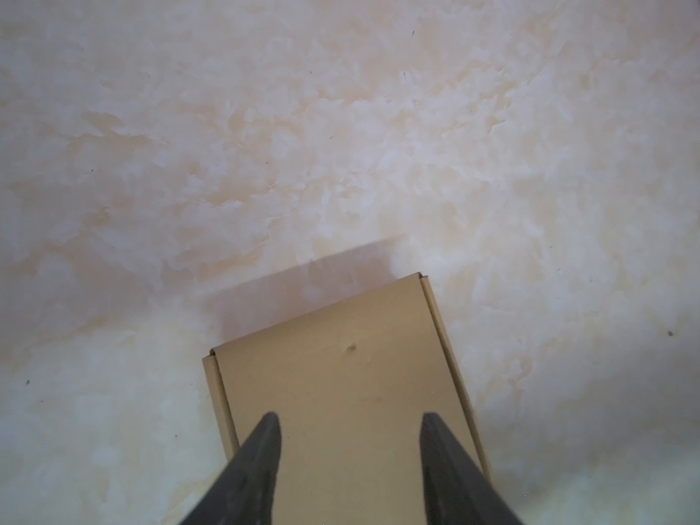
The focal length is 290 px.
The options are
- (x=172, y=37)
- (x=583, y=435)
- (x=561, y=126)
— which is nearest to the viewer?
(x=172, y=37)

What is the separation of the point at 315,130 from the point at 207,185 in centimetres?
10.3

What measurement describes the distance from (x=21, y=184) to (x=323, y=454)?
0.916 ft

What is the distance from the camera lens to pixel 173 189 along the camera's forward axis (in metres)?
0.234

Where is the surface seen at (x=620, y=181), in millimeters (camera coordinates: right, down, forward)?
(302, -84, 329)

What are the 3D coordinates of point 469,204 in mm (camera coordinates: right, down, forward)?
(116, -52, 286)

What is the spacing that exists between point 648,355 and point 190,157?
47.6 cm

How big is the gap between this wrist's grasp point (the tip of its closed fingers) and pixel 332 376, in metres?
0.098

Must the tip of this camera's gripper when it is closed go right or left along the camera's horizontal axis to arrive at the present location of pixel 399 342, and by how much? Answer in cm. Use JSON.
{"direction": "right", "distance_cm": 3.5}

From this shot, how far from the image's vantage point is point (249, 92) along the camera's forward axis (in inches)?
10.15

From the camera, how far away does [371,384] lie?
0.194 meters

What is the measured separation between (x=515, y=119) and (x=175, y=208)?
33.9 centimetres

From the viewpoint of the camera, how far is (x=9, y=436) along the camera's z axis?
0.193 metres

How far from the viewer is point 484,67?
12.34 inches

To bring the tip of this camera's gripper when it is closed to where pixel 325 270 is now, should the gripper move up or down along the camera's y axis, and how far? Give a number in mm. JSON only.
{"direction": "up", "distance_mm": 44}

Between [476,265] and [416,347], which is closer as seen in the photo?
[416,347]

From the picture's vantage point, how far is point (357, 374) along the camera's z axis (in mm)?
193

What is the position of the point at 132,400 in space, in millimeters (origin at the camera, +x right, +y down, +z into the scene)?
(-155, 92, 210)

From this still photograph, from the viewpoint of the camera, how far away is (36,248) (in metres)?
0.210

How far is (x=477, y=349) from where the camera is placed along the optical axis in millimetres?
267

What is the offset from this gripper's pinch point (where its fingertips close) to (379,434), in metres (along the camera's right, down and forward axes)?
(0.020, 0.053, 0.096)

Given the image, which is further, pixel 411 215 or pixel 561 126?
pixel 561 126

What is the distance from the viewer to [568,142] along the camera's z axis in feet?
1.056

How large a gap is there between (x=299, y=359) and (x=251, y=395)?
0.034m

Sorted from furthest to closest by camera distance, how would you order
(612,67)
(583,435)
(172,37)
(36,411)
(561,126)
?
(612,67) → (561,126) → (583,435) → (172,37) → (36,411)

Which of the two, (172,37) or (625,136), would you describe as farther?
(625,136)

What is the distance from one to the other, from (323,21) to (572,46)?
0.958 ft
